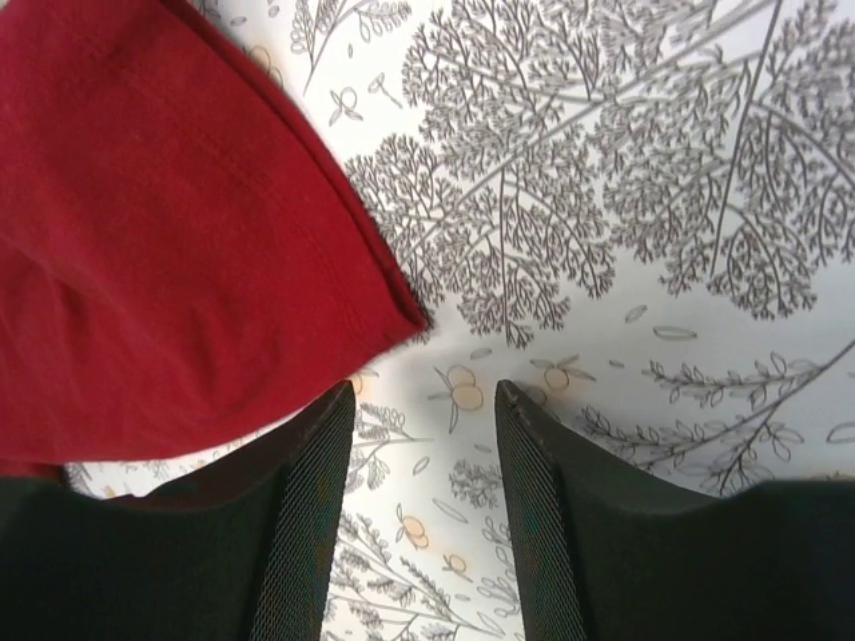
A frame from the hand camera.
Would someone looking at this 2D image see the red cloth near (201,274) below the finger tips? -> No.
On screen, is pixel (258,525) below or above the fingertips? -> Below.
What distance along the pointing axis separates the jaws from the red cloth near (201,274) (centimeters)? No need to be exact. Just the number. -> 5
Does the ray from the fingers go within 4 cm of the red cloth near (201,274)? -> No.
